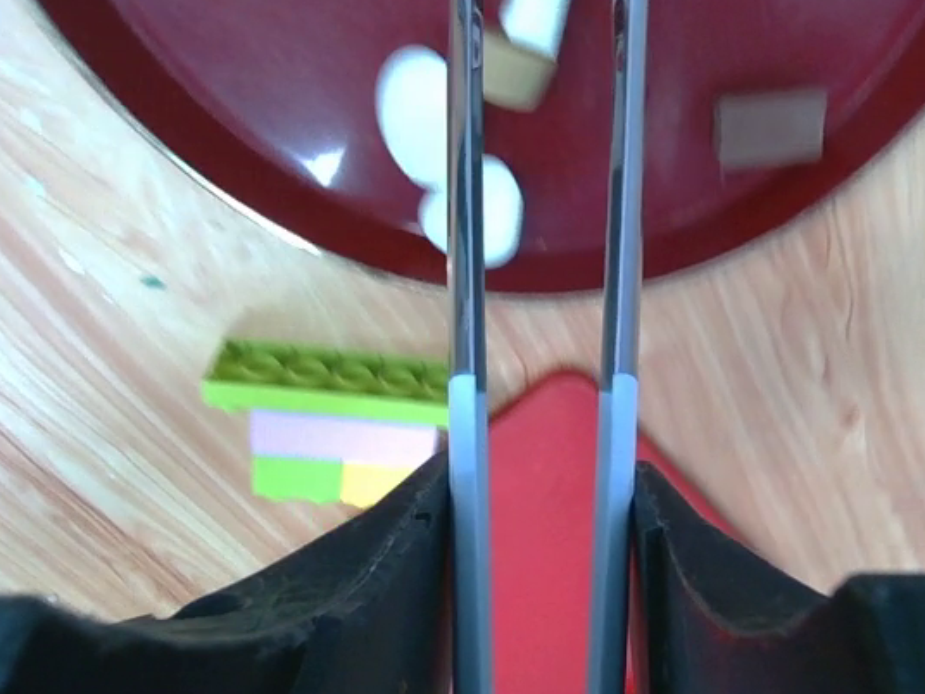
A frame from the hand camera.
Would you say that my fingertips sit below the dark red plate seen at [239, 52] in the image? Yes.
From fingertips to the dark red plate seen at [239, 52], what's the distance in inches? 6.6 in.
